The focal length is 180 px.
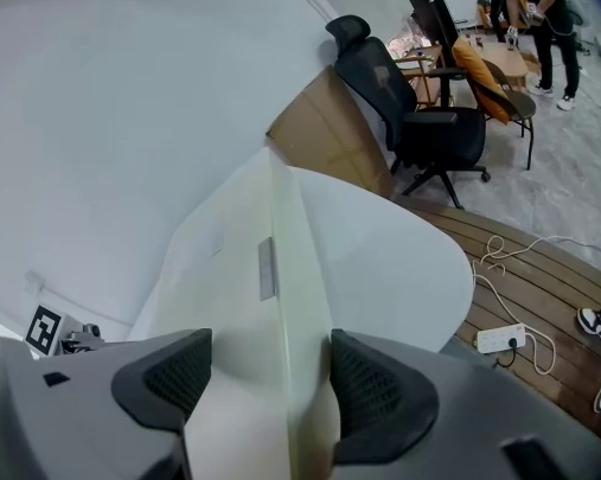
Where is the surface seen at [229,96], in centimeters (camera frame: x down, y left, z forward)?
(-55.0, 25.0, 53.5)

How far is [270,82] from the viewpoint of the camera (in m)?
0.608

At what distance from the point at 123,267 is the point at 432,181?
177.1cm

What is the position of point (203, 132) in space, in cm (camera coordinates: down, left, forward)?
(-39.6, 33.8, 52.7)

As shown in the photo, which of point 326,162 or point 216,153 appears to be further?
point 326,162

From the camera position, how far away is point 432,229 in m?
0.117

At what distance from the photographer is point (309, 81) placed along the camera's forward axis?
0.709 metres

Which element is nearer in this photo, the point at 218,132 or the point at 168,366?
the point at 168,366

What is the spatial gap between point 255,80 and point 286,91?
0.496 feet

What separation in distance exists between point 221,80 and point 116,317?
1070 millimetres

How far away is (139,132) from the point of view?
391 mm

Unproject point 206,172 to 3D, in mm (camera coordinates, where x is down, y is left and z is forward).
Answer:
(-256, 342, 583)

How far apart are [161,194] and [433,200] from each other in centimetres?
145.2

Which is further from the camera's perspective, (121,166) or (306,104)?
(306,104)

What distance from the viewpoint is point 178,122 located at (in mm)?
463

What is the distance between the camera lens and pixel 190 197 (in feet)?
1.878

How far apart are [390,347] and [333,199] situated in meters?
0.149

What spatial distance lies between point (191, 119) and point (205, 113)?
0.058 meters

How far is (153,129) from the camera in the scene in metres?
0.418

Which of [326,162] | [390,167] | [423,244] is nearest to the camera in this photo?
[423,244]

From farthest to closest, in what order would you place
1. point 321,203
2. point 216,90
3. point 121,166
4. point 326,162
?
1. point 326,162
2. point 216,90
3. point 121,166
4. point 321,203

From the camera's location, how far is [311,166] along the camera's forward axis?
0.826 meters

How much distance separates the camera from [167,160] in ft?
1.587
